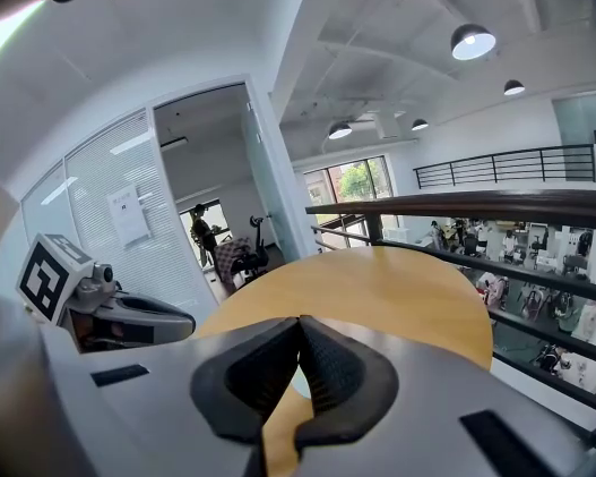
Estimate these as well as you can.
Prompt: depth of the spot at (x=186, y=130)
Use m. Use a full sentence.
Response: The distance from the camera to the spot at (x=186, y=130) is 2.863 meters.

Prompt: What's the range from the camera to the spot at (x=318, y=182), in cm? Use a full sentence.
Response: The range from the camera to the spot at (x=318, y=182) is 508.8 centimeters.

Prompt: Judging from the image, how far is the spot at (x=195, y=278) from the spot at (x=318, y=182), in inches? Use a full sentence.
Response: Measured point to point, the spot at (x=195, y=278) and the spot at (x=318, y=182) are 178.9 inches apart.

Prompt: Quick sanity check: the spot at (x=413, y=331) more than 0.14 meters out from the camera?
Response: Yep

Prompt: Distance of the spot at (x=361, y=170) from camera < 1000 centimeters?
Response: Yep

